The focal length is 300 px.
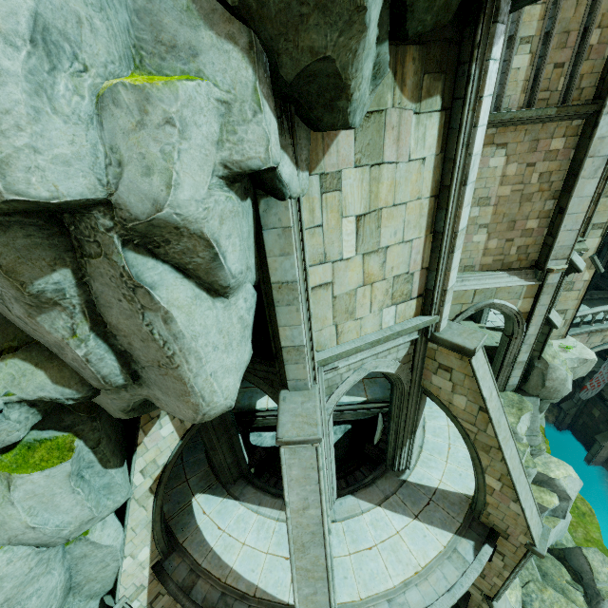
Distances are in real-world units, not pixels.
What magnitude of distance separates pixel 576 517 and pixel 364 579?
1996 cm

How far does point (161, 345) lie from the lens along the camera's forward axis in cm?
414

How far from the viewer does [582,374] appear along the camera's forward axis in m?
18.9

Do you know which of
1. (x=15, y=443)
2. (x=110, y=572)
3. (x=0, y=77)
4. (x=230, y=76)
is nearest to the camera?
(x=0, y=77)

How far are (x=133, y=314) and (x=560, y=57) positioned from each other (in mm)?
12215

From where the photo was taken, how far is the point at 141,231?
3.25m

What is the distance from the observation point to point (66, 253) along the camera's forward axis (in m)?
3.54

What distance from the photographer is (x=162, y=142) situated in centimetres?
285

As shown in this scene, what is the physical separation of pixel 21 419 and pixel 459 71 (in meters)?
9.52

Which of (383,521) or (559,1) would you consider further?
(383,521)

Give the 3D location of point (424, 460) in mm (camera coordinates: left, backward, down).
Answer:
(-4660, -11789, 6060)

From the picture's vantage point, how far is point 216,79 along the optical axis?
299cm

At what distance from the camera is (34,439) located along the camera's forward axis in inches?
239

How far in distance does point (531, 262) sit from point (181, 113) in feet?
42.8

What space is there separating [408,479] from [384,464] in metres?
0.95

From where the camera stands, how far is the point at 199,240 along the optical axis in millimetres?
3520

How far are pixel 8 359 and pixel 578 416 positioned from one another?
3765cm

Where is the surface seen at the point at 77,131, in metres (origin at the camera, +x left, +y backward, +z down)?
(1.95, -2.62, -1.49)

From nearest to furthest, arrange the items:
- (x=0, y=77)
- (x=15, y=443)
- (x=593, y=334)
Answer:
(x=0, y=77) < (x=15, y=443) < (x=593, y=334)

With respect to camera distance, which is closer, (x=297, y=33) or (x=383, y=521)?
(x=297, y=33)

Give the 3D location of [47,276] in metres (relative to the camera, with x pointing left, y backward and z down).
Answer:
(3.01, -3.57, -0.32)

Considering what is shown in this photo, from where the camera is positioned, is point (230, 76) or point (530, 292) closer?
point (230, 76)

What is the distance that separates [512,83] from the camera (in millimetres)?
8531
